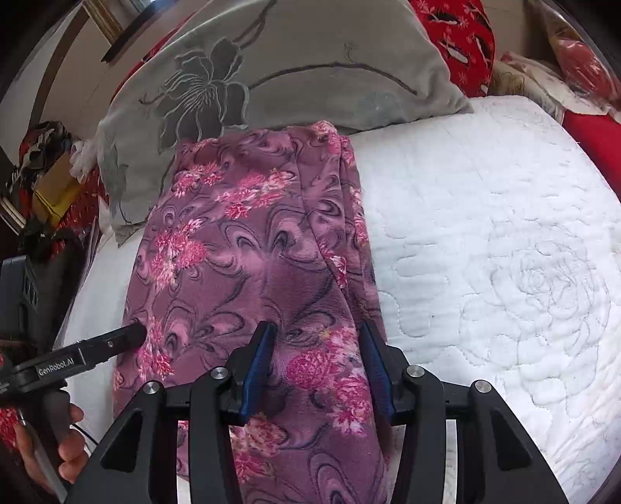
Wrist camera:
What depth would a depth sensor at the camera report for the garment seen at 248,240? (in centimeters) 13.0 cm, roughly.
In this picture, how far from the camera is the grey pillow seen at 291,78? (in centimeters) Roughly 18.9 cm from the viewpoint.
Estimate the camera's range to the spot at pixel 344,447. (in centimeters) Depth: 7.0 cm.
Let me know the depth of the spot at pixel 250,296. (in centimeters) Somewhere near 11.3 cm.
